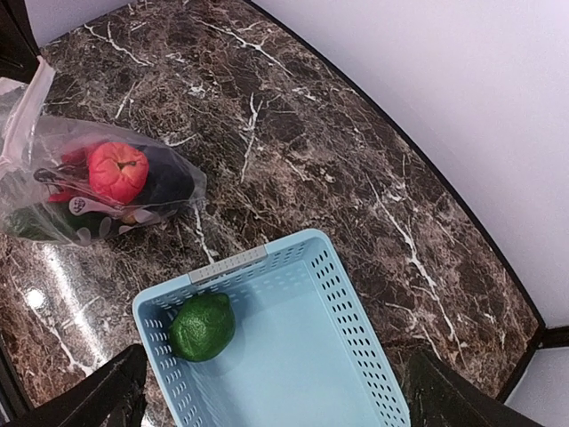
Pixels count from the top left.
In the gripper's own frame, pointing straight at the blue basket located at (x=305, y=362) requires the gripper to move down.
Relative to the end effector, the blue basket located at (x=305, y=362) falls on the right.
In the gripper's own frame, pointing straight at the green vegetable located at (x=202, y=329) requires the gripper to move down.
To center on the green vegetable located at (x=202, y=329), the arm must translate left.
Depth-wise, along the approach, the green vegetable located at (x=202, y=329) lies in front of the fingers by 139 mm.
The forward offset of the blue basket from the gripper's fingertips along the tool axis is 163 mm.
